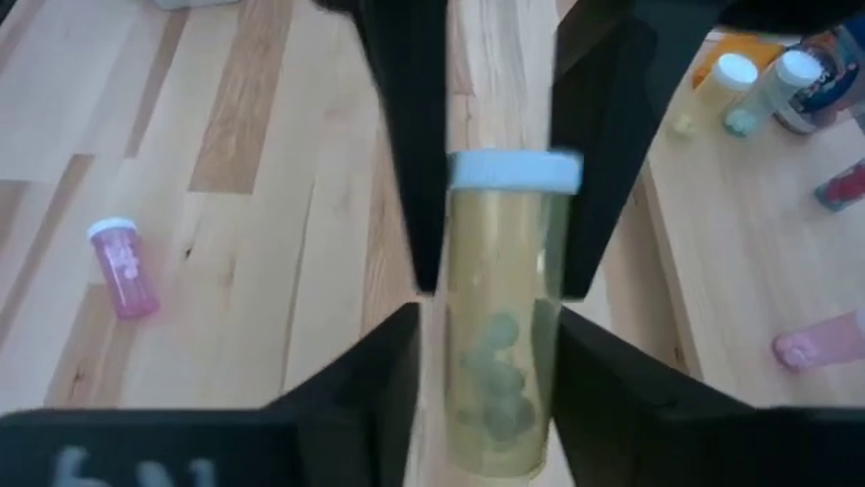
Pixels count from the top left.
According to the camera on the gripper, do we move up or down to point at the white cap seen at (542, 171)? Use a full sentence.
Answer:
From the wrist cam's viewpoint, getting the tool on the white cap seen at (542, 171) means going up.
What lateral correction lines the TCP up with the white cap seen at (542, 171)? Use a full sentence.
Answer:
With respect to the gripper tips, the lateral displacement of the white cap seen at (542, 171) is 0.007 m right.
